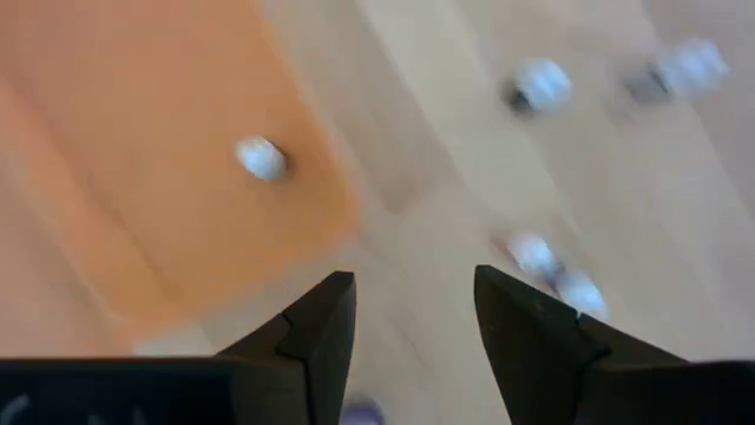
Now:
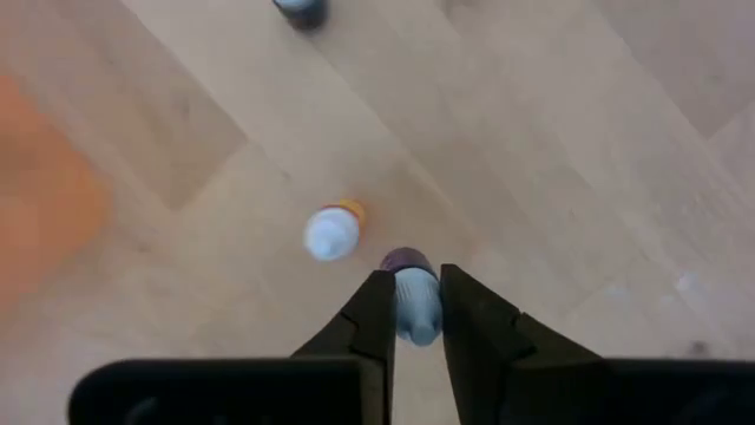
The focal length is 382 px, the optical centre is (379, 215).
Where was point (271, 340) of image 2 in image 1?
[436, 310]
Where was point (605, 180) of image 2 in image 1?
[684, 230]
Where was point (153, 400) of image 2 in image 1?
on the gripper
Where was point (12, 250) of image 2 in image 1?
[251, 215]
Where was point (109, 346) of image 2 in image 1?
hidden
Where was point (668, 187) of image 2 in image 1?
[724, 241]
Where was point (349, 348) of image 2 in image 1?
on the gripper
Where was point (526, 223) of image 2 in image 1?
[628, 251]
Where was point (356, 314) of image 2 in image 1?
on the gripper
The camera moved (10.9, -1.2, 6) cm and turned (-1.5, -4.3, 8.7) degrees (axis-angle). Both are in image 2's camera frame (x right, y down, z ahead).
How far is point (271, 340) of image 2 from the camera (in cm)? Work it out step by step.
Same point in image 1: (436, 310)
Lens distortion: small
Corrected for the turn = (436, 310) rotated by (1.5, 4.3, -8.7) degrees = (478, 289)
Disparity in x = 478 - 271 = 207 px
Pixels from centre = 478 - 379 = 99 px
Depth = (focal length * move right - pixels from centre * move ahead) / disparity = (382 * 10.9 - 99 * 6) / 207 = (4163.8 - 594) / 207 = 3569.8 / 207 = 17.2 cm
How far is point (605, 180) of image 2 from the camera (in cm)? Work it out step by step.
Same point in image 1: (684, 230)
Lens distortion: small
Corrected for the turn = (684, 230) rotated by (1.5, 4.3, -8.7) degrees = (732, 169)
Disparity in x = 732 - 605 = 127 px
Pixels from centre = 732 - 379 = 353 px
Depth = (focal length * move right - pixels from centre * move ahead) / disparity = (382 * 10.9 - 353 * 6) / 127 = (4163.8 - 2118) / 127 = 2045.8 / 127 = 16.1 cm
